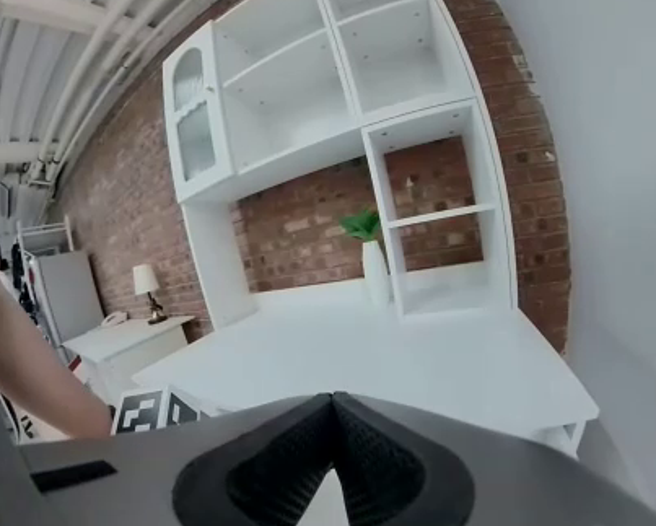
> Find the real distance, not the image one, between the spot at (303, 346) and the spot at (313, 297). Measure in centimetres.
about 37.9 cm
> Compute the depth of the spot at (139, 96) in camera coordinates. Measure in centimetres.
about 137.0 cm
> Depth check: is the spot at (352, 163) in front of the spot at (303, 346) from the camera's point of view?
no
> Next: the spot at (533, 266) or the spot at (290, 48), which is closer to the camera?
the spot at (290, 48)
